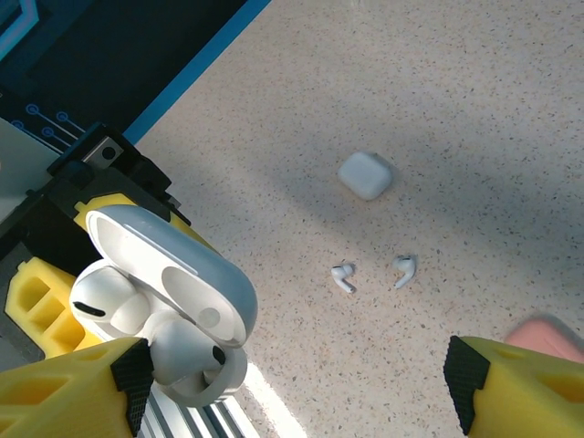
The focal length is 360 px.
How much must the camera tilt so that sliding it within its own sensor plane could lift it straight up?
55°
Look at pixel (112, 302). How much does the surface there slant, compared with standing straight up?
49°
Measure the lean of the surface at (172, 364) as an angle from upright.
57°
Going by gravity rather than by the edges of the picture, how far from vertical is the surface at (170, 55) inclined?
0°
